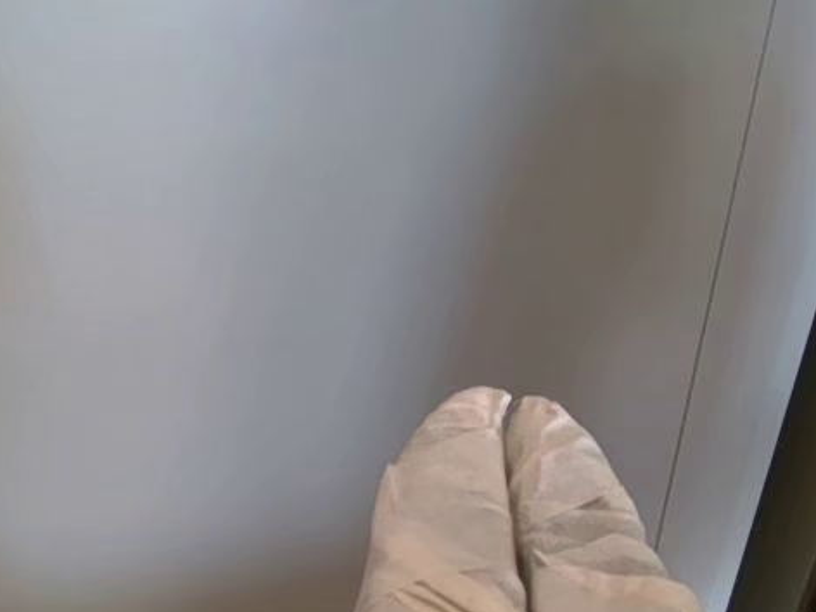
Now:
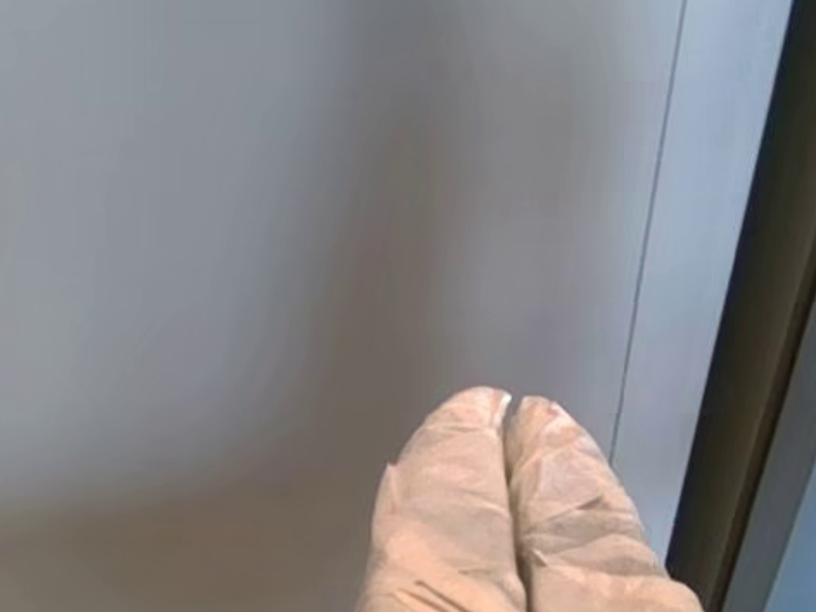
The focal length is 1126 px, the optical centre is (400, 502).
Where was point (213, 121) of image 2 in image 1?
[182, 293]
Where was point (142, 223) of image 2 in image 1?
[97, 409]
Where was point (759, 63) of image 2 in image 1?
out of view
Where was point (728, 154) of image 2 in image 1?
[790, 292]
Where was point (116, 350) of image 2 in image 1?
[70, 545]
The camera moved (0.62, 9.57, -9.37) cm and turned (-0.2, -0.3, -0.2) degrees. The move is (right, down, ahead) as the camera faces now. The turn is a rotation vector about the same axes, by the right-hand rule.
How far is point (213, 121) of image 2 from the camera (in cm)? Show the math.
Same point in image 1: (182, 293)
Lens distortion: small
With the camera's turn undone = (182, 293) rotated by (0.2, 0.3, 0.2) degrees = (189, 288)
Shift in y = 288 − 121 = 167 px
Pixels from centre = 288 − 502 = -214 px
Depth = (focal length × move down − pixels from centre × move ahead) / shift = (1126 × 9.57 − (-214) × (-9.37)) / 167 = (10775.82 − 2005.18) / 167 = 8770.64 / 167 = 52.5 cm
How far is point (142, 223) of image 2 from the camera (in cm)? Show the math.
Same point in image 1: (97, 409)
Lens distortion: small
With the camera's turn undone = (97, 409) rotated by (0.2, 0.3, 0.2) degrees = (104, 404)
Shift in y = 404 − 223 = 181 px
Pixels from centre = 404 − 502 = -98 px
Depth = (focal length × move down − pixels from centre × move ahead) / shift = (1126 × 9.57 − (-98) × (-9.37)) / 181 = (10775.82 − 918.26) / 181 = 9857.56 / 181 = 54.5 cm
